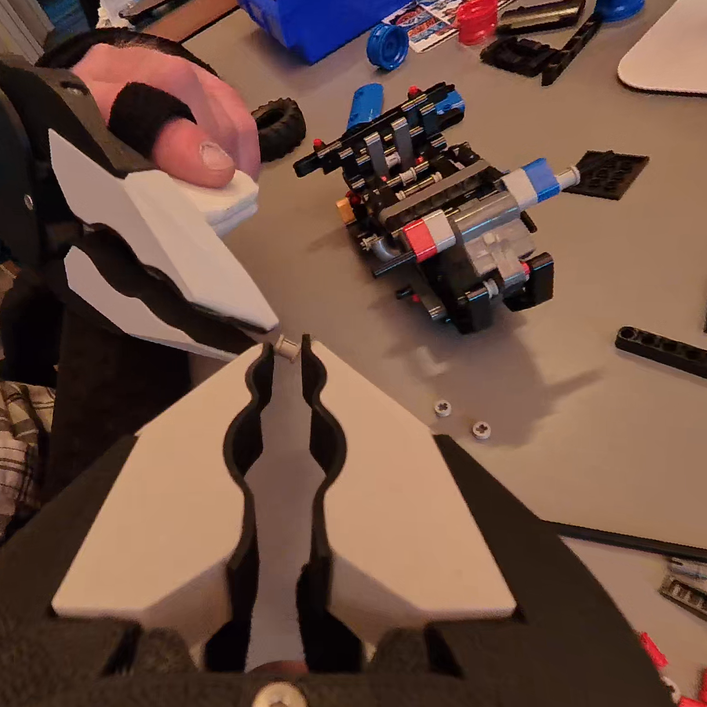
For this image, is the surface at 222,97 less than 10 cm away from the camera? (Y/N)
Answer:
N.
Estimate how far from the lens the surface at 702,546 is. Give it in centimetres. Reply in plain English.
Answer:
The z-distance from the camera to the surface at 702,546 is 17.8 cm.
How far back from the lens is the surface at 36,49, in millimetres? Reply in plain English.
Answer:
From the viewpoint of this photo, the surface at 36,49 is 4325 mm away.
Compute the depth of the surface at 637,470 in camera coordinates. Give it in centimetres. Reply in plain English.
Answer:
The distance between the lens and the surface at 637,470 is 19.8 cm.
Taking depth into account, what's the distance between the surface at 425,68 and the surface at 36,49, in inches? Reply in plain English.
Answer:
The surface at 425,68 and the surface at 36,49 sit about 223.3 in from each other.
